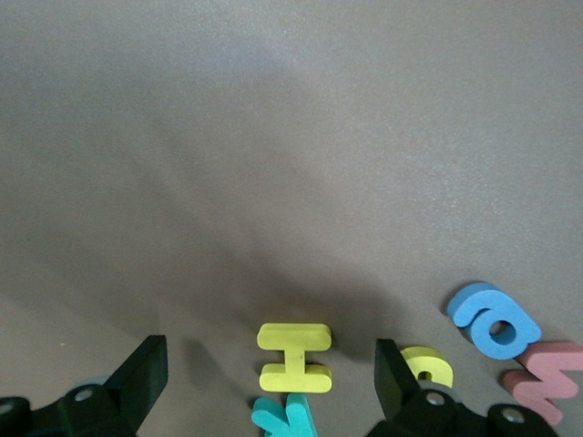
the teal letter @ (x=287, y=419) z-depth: 160 mm
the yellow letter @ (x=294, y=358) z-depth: 150 mm
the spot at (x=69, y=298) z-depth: 160 mm
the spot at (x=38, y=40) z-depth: 139 mm
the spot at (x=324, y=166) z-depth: 140 mm
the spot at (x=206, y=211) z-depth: 148 mm
